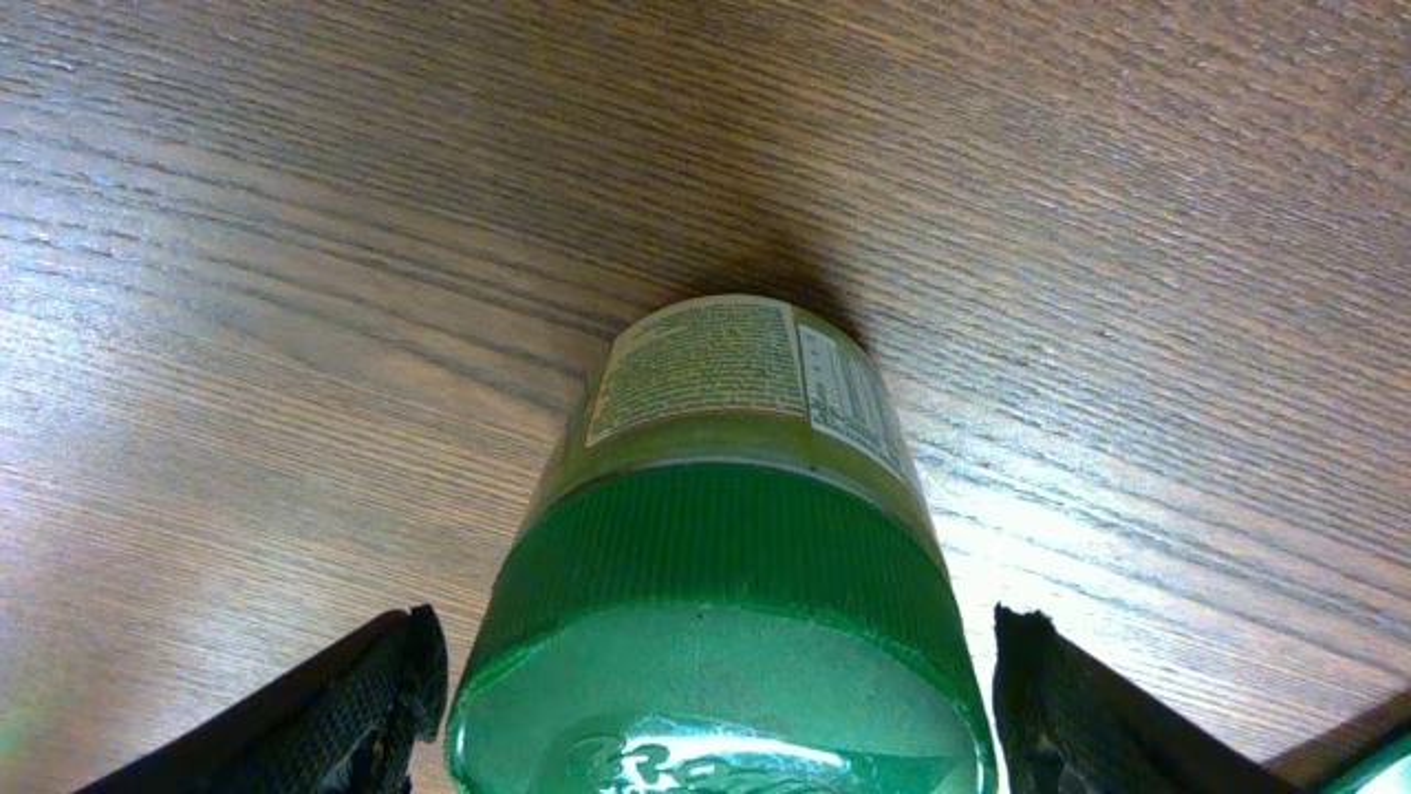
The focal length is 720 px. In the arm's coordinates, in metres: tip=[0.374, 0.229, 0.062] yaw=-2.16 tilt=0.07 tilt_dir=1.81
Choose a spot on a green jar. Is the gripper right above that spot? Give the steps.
Green jar: at (722, 653)
Where the gripper would land: (697, 657)
Error right in the picture ≈ 0.003 m
Error up in the picture ≈ 0.017 m
Picture right, in the arm's axes = (cos(yaw), sin(yaw)) = (cos(-2.16), sin(-2.16)) = (-0.556, -0.831)
Picture up, in the arm's axes = (-sin(yaw), cos(yaw)) = (0.831, -0.556)
Move = error right × picture right + error up × picture up = 0.003 × (-0.556, -0.831) + 0.017 × (0.831, -0.556) = (0.012, -0.012) m
New position = tip + move = (0.374, 0.229) + (0.012, -0.012) = (0.386, 0.217) m
Length of the move = √(0.012² + (-0.012)²) = 0.017 m
Lined up (within 0.02 m)? 0.017 < 0.02, so yes
